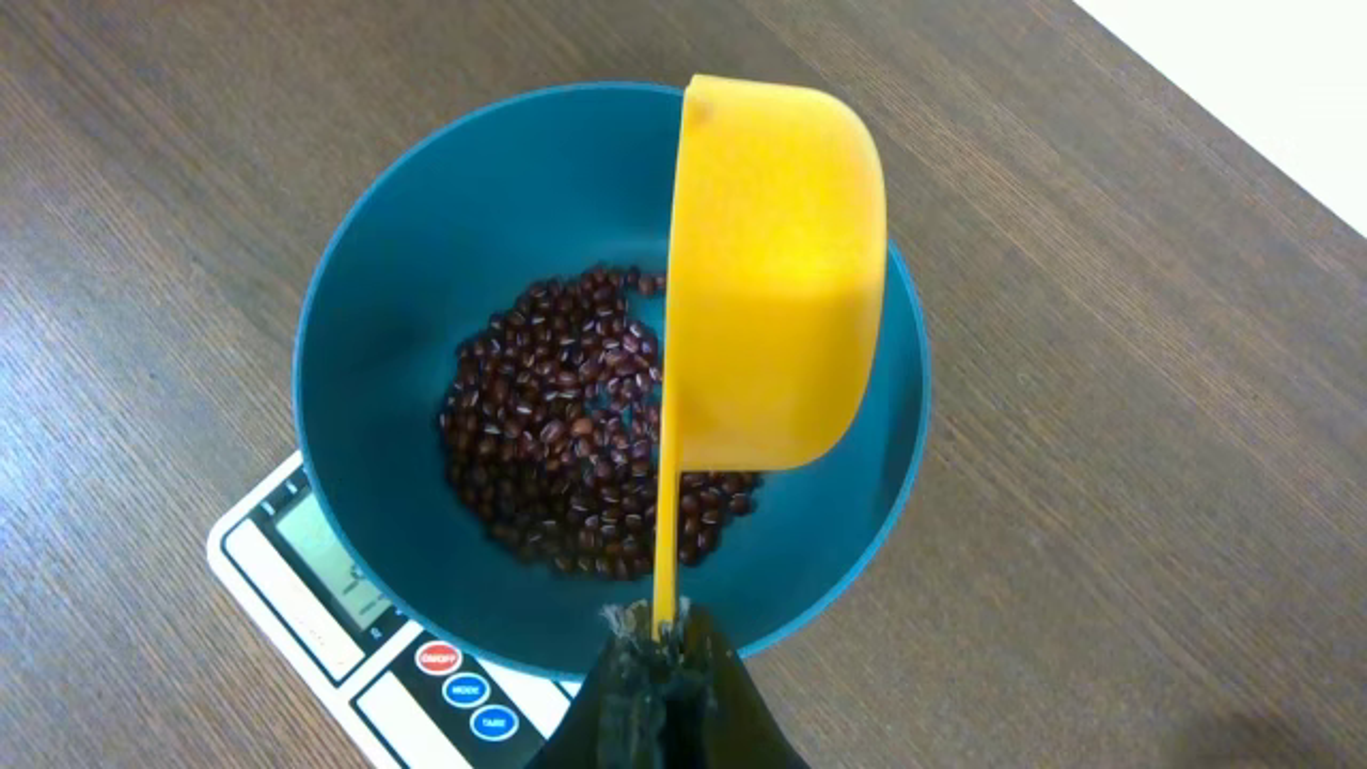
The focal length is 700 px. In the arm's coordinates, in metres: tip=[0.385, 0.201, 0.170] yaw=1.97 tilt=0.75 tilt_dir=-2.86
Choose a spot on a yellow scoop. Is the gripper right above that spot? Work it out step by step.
Yellow scoop: at (780, 206)
Spot straight below the gripper: (626, 620)
Error right in the picture ≈ 0.013 m
Error up in the picture ≈ 0.060 m
Picture right, in the arm's axes = (cos(yaw), sin(yaw)) = (cos(1.97), sin(1.97)) = (-0.389, 0.921)
Picture up, in the arm's axes = (-sin(yaw), cos(yaw)) = (-0.921, -0.389)
Move = error right × picture right + error up × picture up = 0.013 × (-0.389, 0.921) + 0.060 × (-0.921, -0.389) = (-0.060, -0.011) m
Goal = tip + move = (0.385, 0.201) + (-0.060, -0.011) = (0.325, 0.190) m
Distance to move = √((-0.060)² + (-0.011)²) = 0.061 m
Lined up (within 0.02 m)? 0.061 ≥ 0.02, so no
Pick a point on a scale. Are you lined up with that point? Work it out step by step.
Scale: at (434, 708)
Spot straight below the gripper: (626, 620)
Error right in the picture ≈ -0.065 m
Error up in the picture ≈ -0.028 m
Picture right, in the arm's axes = (cos(yaw), sin(yaw)) = (cos(1.97), sin(1.97)) = (-0.389, 0.921)
Picture up, in the arm's axes = (-sin(yaw), cos(yaw)) = (-0.921, -0.389)
Move = error right × picture right + error up × picture up = -0.065 × (-0.389, 0.921) + (-0.028) × (-0.921, -0.389) = (0.051, -0.049) m
Goal = tip + move = (0.385, 0.201) + (0.051, -0.049) = (0.436, 0.152) m
Distance to move = √(0.051² + (-0.049)²) = 0.071 m
Lined up (within 0.02 m)? 0.071 ≥ 0.02, so no
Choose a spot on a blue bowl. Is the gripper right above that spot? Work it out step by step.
Blue bowl: at (524, 199)
Spot straight below the gripper: (626, 620)
Error right in the picture ≈ -0.041 m
Error up in the picture ≈ 0.134 m
Picture right, in the arm's axes = (cos(yaw), sin(yaw)) = (cos(1.97), sin(1.97)) = (-0.389, 0.921)
Picture up, in the arm's axes = (-sin(yaw), cos(yaw)) = (-0.921, -0.389)
Move = error right × picture right + error up × picture up = -0.041 × (-0.389, 0.921) + 0.134 × (-0.921, -0.389) = (-0.107, -0.090) m
Goal = tip + move = (0.385, 0.201) + (-0.107, -0.090) = (0.278, 0.111) m
Distance to move = √((-0.107)² + (-0.090)²) = 0.140 m
Lined up (within 0.02 m)? 0.140 ≥ 0.02, so no
